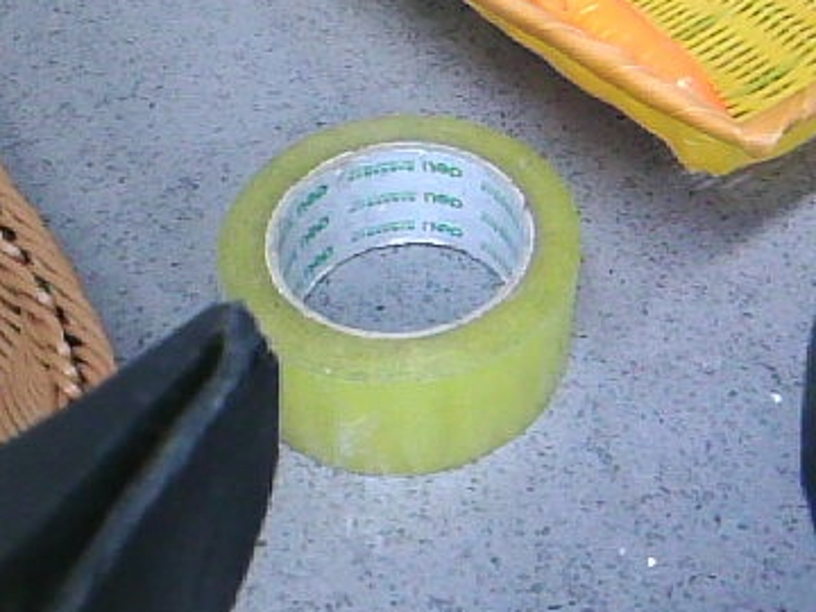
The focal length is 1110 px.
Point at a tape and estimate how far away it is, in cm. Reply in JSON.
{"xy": [372, 402], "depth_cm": 30.8}
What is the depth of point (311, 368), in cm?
30.5
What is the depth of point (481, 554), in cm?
31.9
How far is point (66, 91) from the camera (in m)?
0.45
